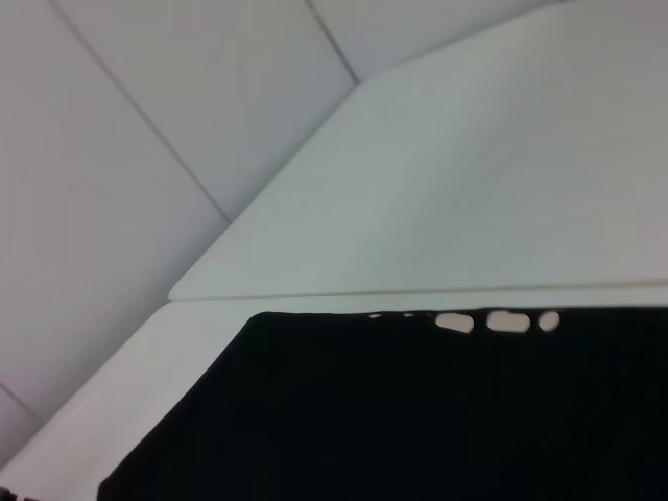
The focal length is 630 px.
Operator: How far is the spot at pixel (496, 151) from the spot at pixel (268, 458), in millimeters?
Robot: 396 mm
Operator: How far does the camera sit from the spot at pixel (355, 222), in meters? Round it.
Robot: 0.73 m
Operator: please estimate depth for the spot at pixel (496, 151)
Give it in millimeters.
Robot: 674 mm
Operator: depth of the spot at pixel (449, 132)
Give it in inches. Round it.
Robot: 31 in
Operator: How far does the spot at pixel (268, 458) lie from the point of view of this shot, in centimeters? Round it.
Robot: 47 cm
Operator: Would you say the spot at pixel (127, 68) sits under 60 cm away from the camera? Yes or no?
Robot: No
